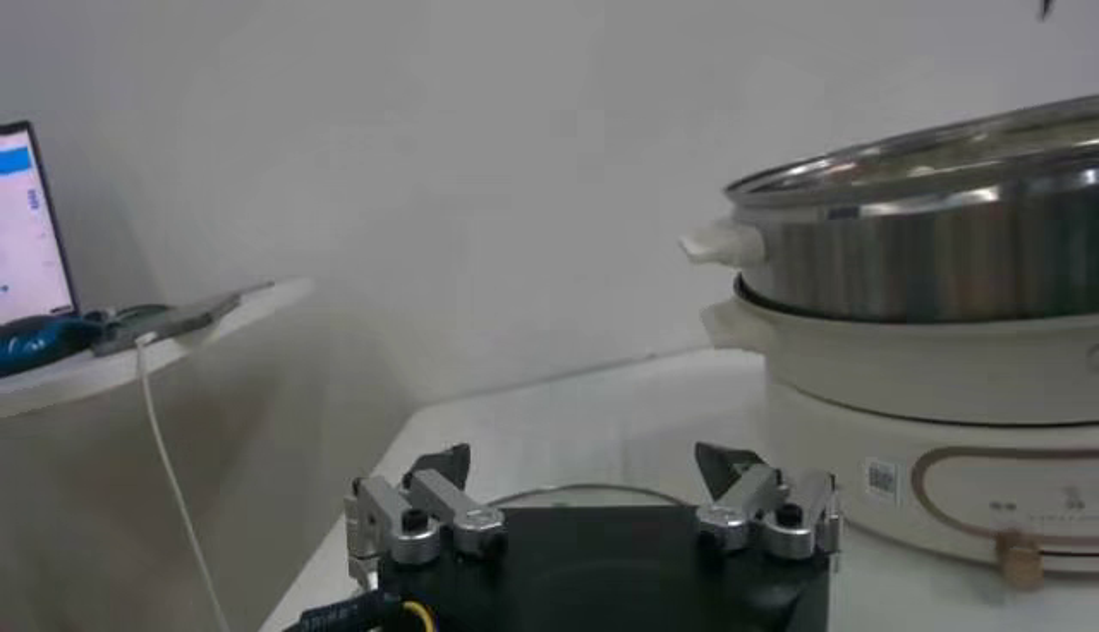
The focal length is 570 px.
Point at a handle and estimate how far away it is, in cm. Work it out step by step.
Pixel: (727, 244)
Edge pixels: (680, 243), (763, 243)
Span in pixels = 763 - 680 = 83 px
Actual span ≈ 5.6 cm
Depth = focal length * actual span / span in pixels = 570 * 5.6 / 83 = 38.5 cm
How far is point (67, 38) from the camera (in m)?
0.687
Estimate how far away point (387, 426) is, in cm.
79.5
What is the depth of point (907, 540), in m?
0.315
